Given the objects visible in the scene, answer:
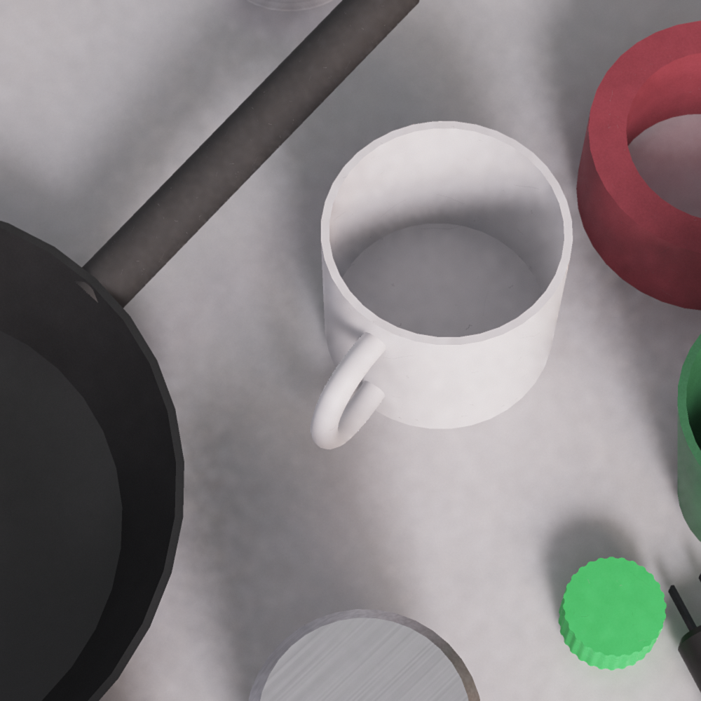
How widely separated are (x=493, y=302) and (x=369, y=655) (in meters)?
0.208

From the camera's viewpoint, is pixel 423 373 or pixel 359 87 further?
pixel 359 87

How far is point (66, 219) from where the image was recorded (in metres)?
0.808

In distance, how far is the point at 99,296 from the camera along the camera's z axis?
74.4 centimetres

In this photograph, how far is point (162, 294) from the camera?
0.794 meters

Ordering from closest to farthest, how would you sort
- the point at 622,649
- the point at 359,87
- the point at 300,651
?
the point at 300,651, the point at 622,649, the point at 359,87

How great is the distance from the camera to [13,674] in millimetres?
727

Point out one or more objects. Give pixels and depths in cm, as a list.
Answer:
- cap (612, 613): 71.9 cm

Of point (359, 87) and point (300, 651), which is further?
point (359, 87)

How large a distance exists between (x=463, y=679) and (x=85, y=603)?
18.0 centimetres

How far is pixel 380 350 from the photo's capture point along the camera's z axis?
710 millimetres

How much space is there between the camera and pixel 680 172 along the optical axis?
2.673 ft

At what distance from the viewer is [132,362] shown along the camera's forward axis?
741mm

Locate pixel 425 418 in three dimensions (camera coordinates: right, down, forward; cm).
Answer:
(2.9, 2.6, 76.1)

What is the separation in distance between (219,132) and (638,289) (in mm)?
178

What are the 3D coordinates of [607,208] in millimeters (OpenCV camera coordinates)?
(99, -55, 766)

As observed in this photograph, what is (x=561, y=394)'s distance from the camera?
77.5 centimetres

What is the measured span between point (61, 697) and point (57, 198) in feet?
0.701
